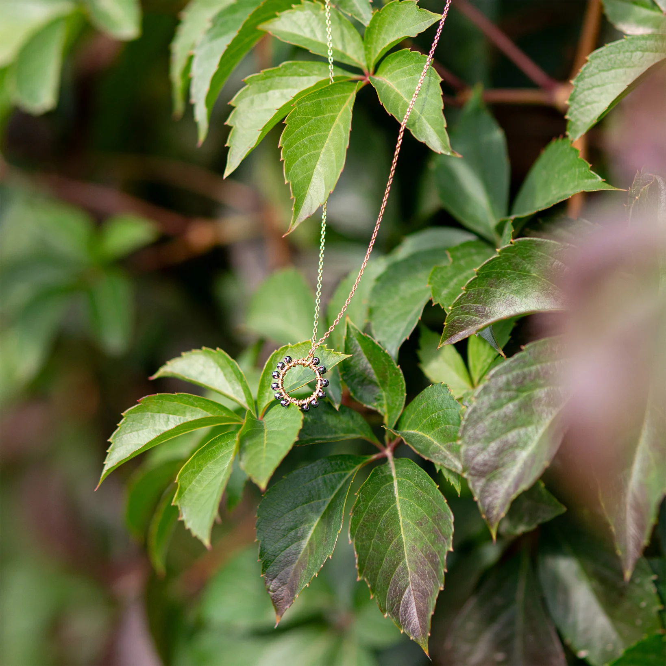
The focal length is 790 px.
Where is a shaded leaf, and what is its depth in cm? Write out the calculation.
Pixel: (513, 427)
Opposite edges: (483, 515), (545, 338)
Span in pixels = √((545 - 483)² + (515 - 338)²) = 188 px
Actual span ≈ 5.6 cm
Distance from the camera = focal length · actual span / span in pixels = 790 · 5.6 / 188 = 23.5 cm
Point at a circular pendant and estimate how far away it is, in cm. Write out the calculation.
Pixel: (286, 369)
Opposite edges: (272, 383), (327, 382)
Span in pixels = √((327 - 272)² + (383 - 382)²) = 55 px
Actual span ≈ 1.9 cm
Distance from the camera = focal length · actual span / span in pixels = 790 · 1.9 / 55 = 27.3 cm
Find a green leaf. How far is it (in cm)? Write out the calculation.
Pixel: (402, 543)
Opposite edges: (391, 456), (426, 653)
Span in pixels = √((426 - 391)² + (653 - 456)²) = 200 px
Actual span ≈ 6.4 cm
Distance from the camera = focal length · actual span / span in pixels = 790 · 6.4 / 200 = 25.3 cm
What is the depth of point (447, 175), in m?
0.33
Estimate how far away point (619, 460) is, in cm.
23.7
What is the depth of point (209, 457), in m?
0.26
